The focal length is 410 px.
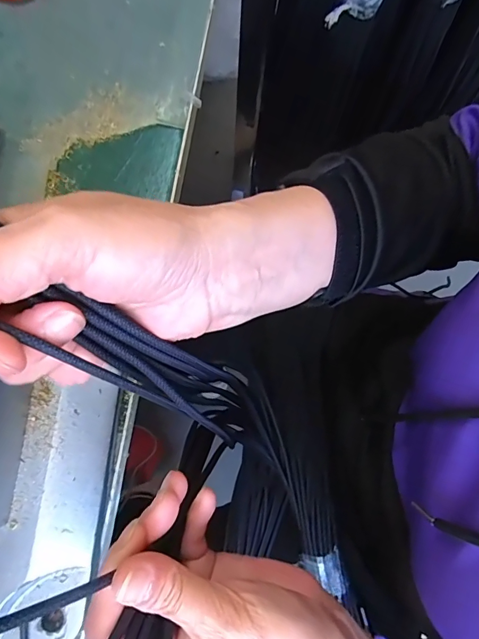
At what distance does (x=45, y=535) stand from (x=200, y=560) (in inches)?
3.87

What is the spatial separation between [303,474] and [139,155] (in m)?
0.313

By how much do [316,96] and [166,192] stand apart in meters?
0.451

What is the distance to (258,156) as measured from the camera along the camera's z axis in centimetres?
81.8

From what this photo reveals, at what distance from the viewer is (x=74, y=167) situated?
0.326 m

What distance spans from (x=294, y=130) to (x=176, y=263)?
0.677m

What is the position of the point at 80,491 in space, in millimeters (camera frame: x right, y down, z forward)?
(-98, 106, 240)

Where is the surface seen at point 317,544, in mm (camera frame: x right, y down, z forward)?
(71, 209, 367)

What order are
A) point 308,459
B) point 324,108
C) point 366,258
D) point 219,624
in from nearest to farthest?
point 219,624
point 366,258
point 308,459
point 324,108

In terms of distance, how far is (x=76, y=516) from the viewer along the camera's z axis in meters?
0.236

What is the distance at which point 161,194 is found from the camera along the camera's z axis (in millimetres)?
322

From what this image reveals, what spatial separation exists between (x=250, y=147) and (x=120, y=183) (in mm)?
532

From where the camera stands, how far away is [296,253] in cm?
19.4

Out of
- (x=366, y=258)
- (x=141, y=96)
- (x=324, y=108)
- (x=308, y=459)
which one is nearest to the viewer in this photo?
(x=366, y=258)

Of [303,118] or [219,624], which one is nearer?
[219,624]

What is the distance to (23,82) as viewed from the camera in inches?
13.56

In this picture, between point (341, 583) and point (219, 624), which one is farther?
point (341, 583)

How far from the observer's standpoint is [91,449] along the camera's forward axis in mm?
249

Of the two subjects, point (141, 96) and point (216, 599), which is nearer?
point (216, 599)

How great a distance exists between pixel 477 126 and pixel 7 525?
13.83 inches

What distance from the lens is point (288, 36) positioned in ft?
1.881

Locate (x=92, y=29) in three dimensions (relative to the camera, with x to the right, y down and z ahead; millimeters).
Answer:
(-125, -241, 364)

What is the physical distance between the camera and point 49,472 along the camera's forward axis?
0.235 metres
